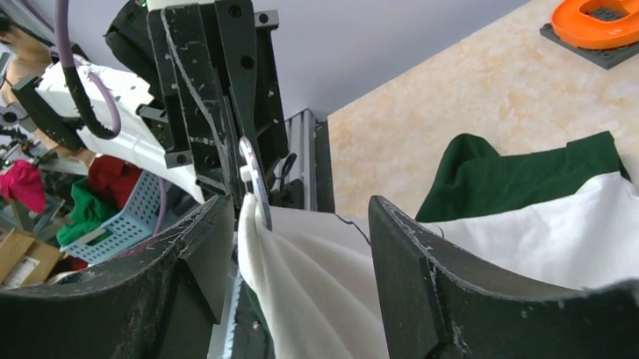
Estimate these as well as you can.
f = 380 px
Could you estimate how far the white garment @ column 305, row 262 is from the fingertips of the gripper?
(a) 2.4 cm
(b) 1.3 cm
a
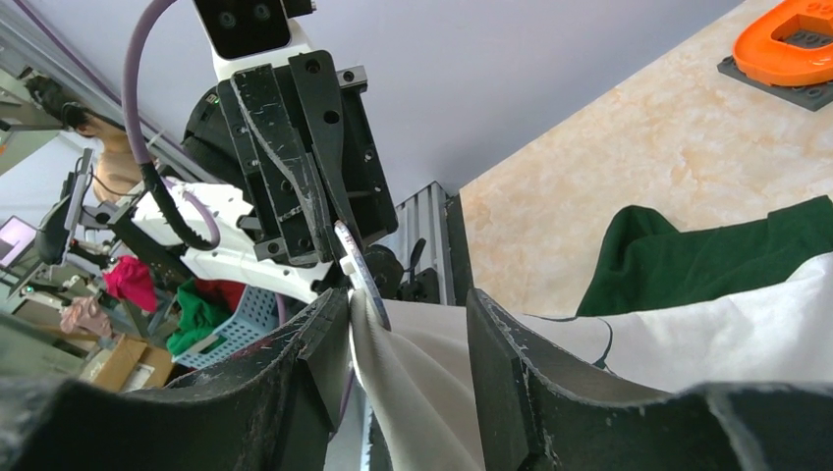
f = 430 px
Could you estimate how far the white garment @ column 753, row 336 is from the fingertips of the gripper?
(a) 12.0 cm
(b) 26.2 cm
(c) 5.5 cm
(d) 2.5 cm
b
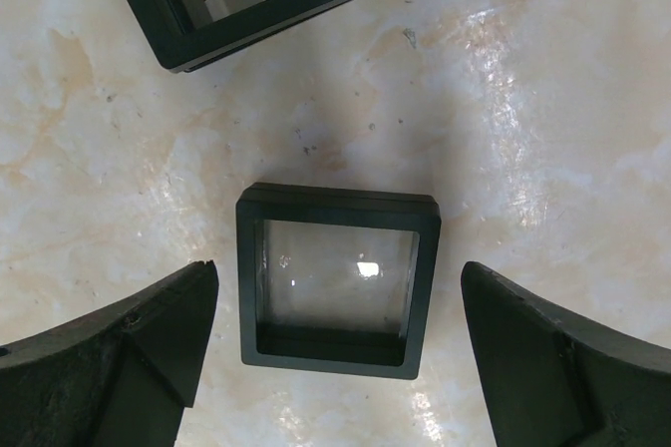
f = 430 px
Could you estimate how far the black square display box @ column 363, row 341 is from the fingertips of the gripper?
(a) 4.4 cm
(b) 11.0 cm
(c) 17.4 cm
(d) 6.9 cm
a
